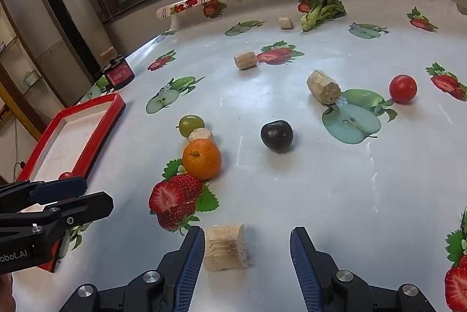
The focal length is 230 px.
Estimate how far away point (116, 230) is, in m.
0.203
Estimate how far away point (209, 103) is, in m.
0.284
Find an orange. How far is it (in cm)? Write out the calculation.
Pixel: (201, 158)
Edges: (201, 139), (201, 179)
Size in the image = 179 - 139 = 40 px
Physical size ~ 3.5 cm
Depth = focal length * physical size / size in the image = 230 * 3.5 / 40 = 20.1 cm
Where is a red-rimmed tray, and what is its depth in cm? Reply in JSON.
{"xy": [71, 143], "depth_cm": 33.3}
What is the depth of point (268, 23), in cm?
43.2
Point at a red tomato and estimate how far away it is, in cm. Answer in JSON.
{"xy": [401, 88], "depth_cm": 19.4}
